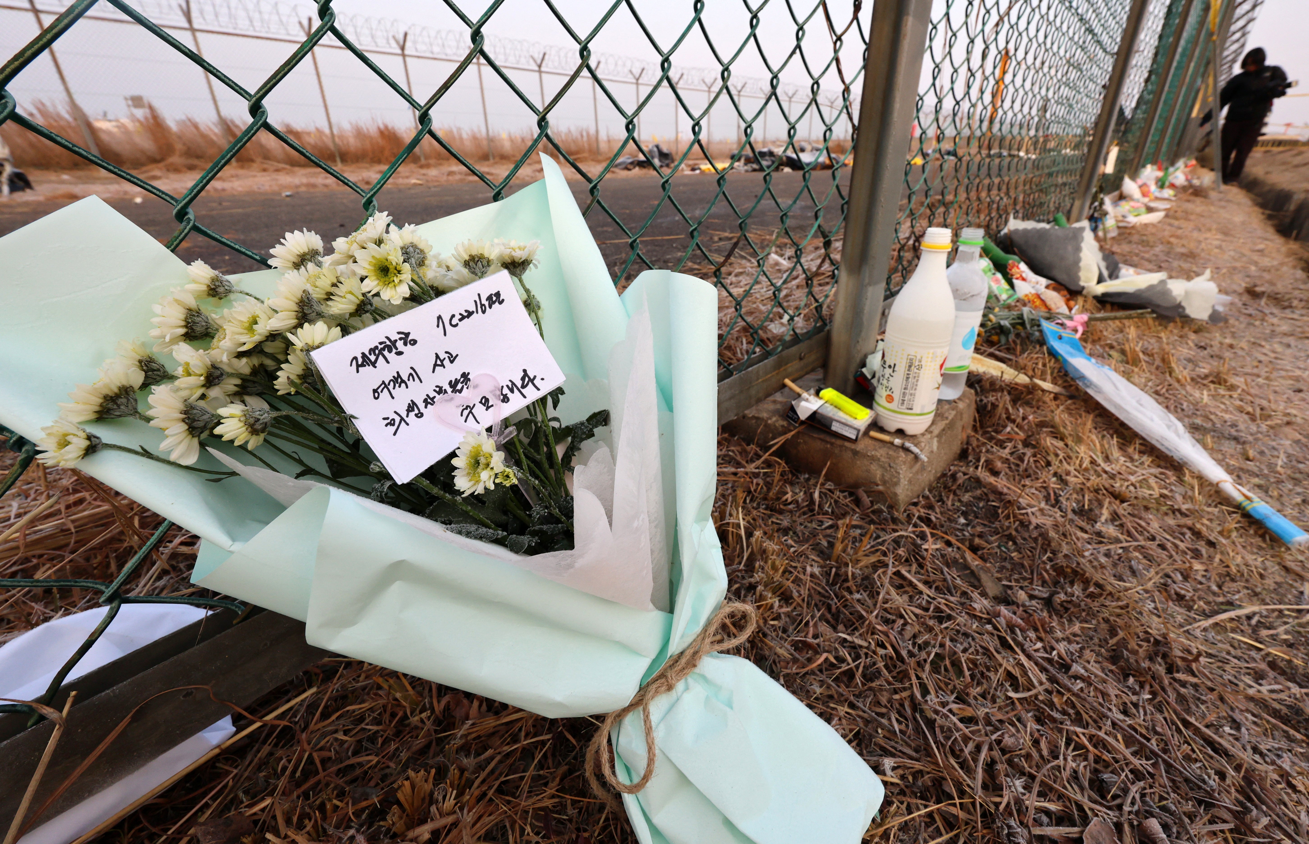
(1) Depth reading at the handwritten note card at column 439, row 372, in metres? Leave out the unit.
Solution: 0.358
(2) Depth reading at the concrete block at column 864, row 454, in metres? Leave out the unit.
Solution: 0.743
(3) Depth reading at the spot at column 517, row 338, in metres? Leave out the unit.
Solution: 0.373
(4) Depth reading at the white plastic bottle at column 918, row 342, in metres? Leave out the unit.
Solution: 0.682
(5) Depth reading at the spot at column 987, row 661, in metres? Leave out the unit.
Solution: 0.577
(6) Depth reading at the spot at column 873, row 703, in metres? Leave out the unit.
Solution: 0.546
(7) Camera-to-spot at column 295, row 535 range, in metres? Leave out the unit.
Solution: 0.325
